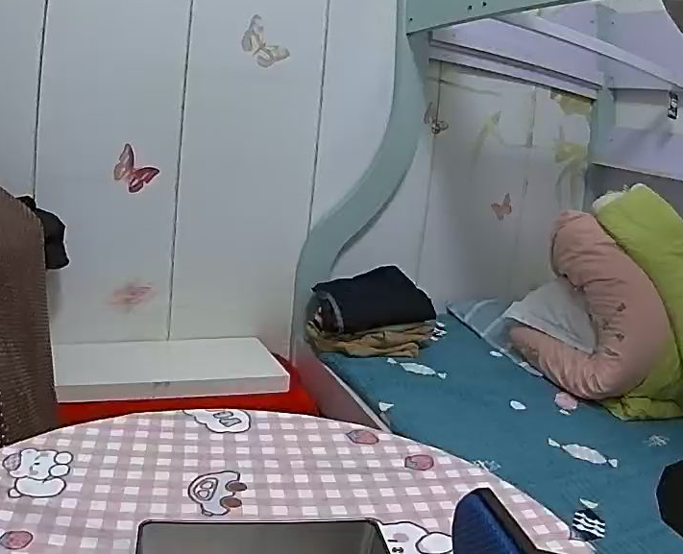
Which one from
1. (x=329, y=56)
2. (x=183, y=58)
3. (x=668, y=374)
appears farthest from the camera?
(x=329, y=56)

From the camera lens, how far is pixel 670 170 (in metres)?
1.757

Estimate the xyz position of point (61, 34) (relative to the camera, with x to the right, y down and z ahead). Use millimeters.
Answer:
(-704, -665, 1344)

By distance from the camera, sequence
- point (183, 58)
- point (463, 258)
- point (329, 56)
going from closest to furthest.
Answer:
point (183, 58) < point (329, 56) < point (463, 258)

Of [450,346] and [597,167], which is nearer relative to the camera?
[450,346]

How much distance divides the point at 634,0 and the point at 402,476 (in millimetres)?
2113

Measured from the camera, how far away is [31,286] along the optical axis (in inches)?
41.10

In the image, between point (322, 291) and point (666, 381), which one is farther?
point (322, 291)

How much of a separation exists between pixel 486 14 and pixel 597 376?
929 mm

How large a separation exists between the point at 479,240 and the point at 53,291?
137.3 cm

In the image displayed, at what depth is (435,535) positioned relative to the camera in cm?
43.6

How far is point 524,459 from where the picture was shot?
1.132 metres

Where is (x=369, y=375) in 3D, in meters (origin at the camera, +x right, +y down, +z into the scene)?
(0.073, 0.245, 1.468)

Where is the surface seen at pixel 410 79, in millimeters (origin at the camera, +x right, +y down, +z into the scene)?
(228, -602, 1737)

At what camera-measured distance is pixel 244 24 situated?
153.6cm

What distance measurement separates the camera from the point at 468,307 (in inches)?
77.25

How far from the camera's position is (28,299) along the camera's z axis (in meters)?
1.028

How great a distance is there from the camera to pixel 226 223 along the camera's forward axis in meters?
1.651

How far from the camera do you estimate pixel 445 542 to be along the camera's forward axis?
425 mm

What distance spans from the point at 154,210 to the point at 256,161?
319mm

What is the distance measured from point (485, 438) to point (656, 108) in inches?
56.33

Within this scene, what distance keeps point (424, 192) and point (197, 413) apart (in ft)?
4.626

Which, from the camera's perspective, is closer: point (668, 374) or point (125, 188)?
point (668, 374)
